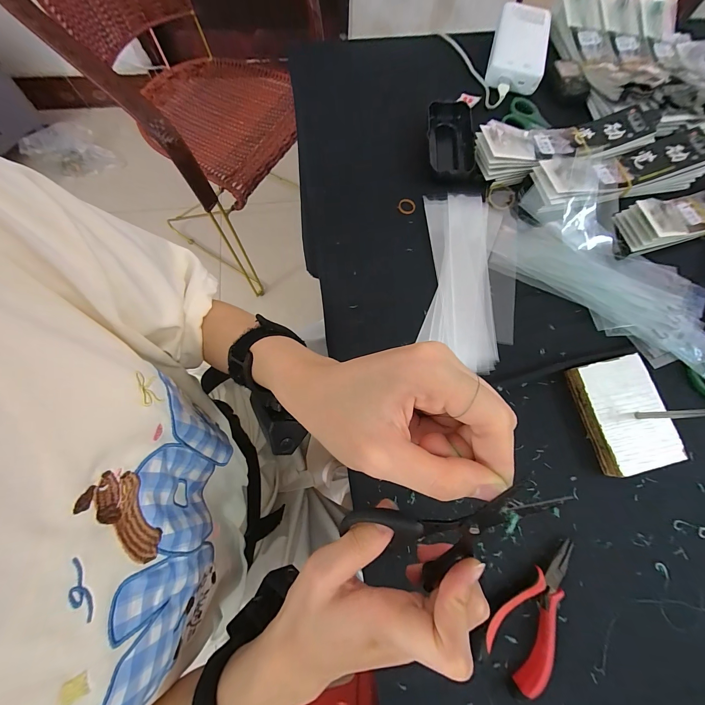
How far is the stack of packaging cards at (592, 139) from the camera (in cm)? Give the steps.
Edges: (474, 155), (655, 136)
Real size ≈ 21.2 cm
Apparent size = √((655 - 474)² + (155 - 136)²) = 182 px
Focal length ≈ 300 px
Distance from the camera = focal length · real size / apparent size = 300 · 21.2 / 182 = 34.9 cm
